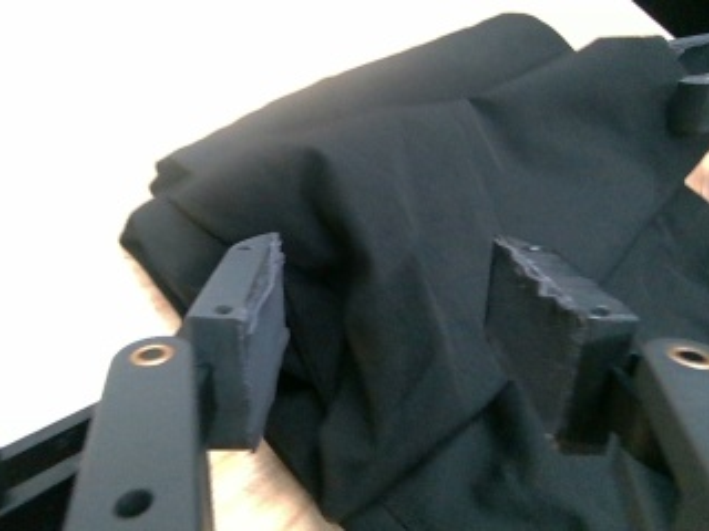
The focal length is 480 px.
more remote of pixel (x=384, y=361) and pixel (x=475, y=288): pixel (x=475, y=288)
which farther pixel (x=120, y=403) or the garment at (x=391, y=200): the garment at (x=391, y=200)
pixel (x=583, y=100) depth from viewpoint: 21.2 cm
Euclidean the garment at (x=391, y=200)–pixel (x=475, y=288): 4.3 cm
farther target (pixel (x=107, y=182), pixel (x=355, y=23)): pixel (x=355, y=23)
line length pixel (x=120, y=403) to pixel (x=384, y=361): 8.6 cm
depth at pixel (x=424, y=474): 14.3 cm
